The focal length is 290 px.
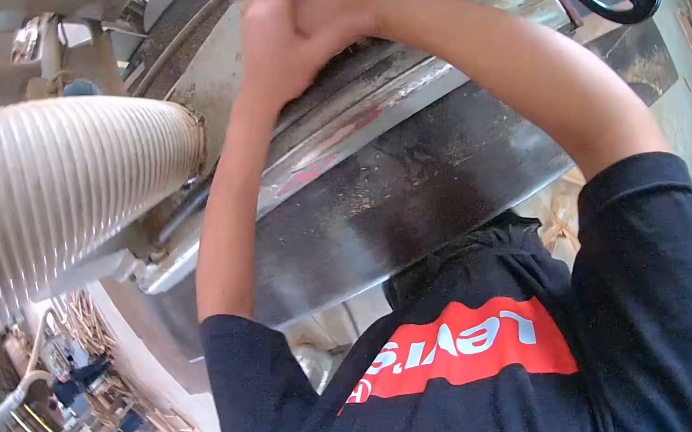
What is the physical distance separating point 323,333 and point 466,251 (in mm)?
1456

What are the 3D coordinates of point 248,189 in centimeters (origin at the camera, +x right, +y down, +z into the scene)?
(-9.7, -2.6, 27.3)

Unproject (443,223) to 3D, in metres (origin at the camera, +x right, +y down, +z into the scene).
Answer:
(0.176, 0.014, 0.499)

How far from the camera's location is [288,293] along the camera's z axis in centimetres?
59.8

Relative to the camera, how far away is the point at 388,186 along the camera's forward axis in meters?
0.50

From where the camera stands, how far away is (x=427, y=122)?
1.488 feet

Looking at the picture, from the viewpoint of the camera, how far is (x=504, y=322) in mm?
190

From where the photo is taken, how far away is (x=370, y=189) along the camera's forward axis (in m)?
0.51

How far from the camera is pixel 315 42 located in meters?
0.21

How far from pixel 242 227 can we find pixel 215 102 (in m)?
0.17

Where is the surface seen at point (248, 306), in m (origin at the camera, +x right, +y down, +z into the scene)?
(-0.108, 0.101, 0.292)

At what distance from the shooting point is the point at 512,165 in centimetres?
43.8

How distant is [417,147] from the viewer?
1.546 ft

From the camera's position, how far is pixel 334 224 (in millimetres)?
538
